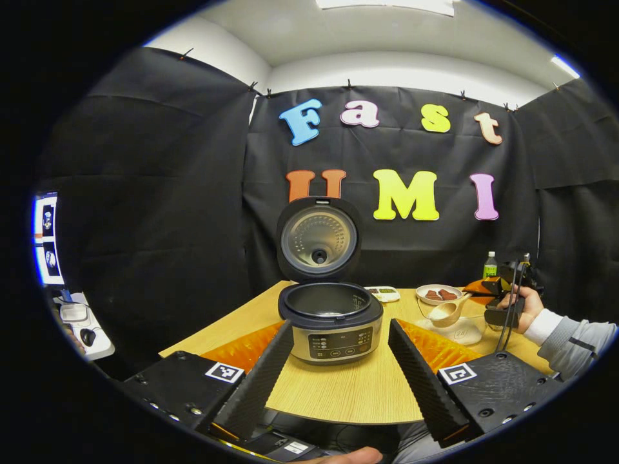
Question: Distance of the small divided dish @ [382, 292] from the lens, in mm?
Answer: Approx. 777 mm.

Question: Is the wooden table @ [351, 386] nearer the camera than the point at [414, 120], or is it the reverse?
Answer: The wooden table @ [351, 386].

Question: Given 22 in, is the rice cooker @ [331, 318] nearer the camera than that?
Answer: Yep.

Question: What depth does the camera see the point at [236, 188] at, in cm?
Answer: Approx. 105.7 cm.

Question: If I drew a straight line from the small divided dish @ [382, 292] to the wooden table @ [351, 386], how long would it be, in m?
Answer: Approx. 0.555 m.

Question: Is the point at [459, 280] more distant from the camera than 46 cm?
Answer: Yep.

